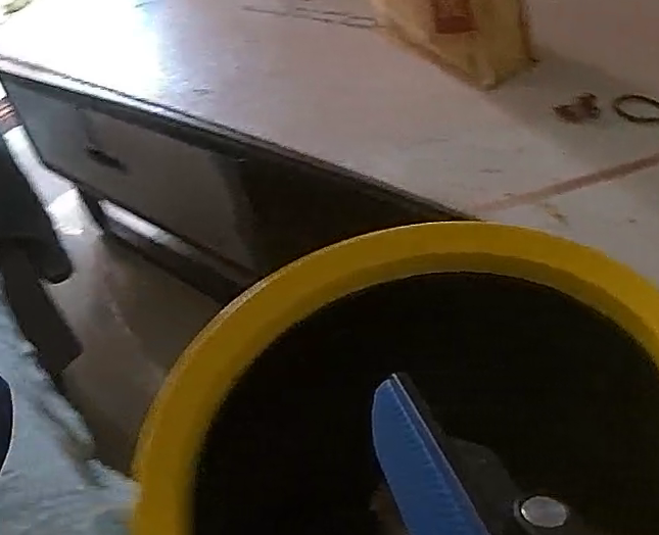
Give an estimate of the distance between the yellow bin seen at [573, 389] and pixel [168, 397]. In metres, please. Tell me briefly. Around 0.220 m, point to point.
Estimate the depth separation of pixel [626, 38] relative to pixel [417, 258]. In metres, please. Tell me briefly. About 0.268 m further away.
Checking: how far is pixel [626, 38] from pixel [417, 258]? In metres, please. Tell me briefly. Somewhere around 0.462 m.
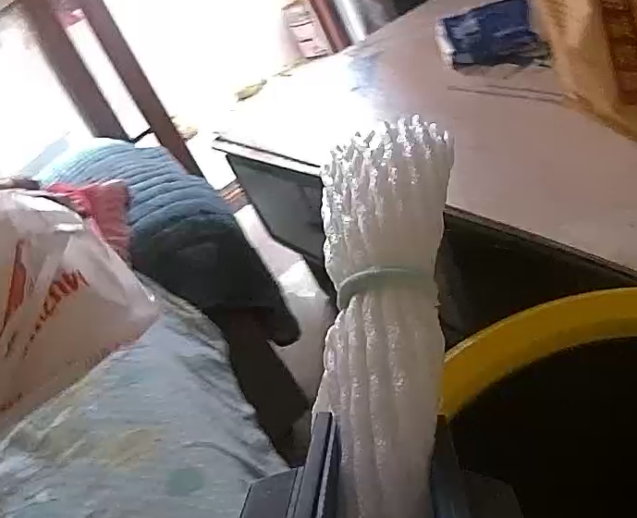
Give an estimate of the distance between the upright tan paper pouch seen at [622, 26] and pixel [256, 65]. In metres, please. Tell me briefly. Around 2.687 m, point to point.
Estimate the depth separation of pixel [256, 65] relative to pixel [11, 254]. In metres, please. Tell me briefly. About 2.766 m further away.
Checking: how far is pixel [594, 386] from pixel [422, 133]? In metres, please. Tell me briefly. Somewhere around 0.218 m.
